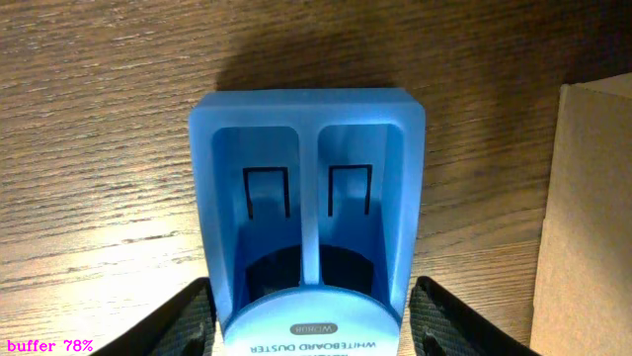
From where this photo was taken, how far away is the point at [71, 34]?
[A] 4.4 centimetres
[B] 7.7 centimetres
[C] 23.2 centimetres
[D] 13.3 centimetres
B

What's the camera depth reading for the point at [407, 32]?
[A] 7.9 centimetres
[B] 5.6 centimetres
A

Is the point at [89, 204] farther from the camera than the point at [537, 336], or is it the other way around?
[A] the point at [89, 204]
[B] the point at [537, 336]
B

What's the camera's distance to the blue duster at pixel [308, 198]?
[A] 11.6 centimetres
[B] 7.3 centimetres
B

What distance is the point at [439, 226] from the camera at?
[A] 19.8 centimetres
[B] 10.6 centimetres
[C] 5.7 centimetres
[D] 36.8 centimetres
B

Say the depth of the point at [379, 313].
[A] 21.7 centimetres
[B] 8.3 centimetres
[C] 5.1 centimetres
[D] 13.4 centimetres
B

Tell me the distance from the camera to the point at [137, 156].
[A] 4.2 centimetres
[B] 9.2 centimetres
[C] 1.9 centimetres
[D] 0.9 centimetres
B

